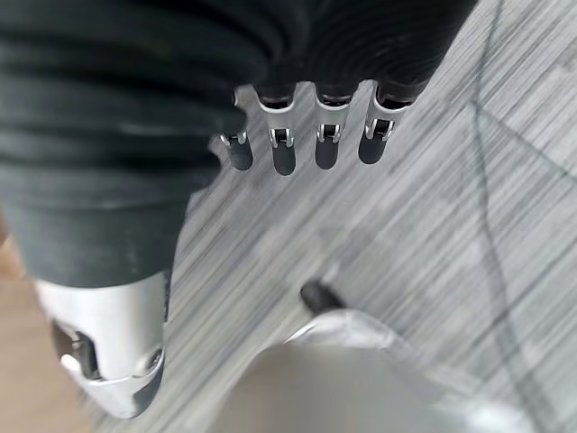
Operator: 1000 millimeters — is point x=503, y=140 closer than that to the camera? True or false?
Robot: true
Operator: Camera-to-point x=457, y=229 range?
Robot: 567 millimeters
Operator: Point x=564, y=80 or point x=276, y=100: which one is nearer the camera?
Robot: point x=276, y=100
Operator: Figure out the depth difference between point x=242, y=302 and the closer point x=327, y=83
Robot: 569 millimeters
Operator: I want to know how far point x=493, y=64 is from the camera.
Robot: 564 millimeters
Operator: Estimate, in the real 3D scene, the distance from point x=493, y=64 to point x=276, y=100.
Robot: 670 millimeters
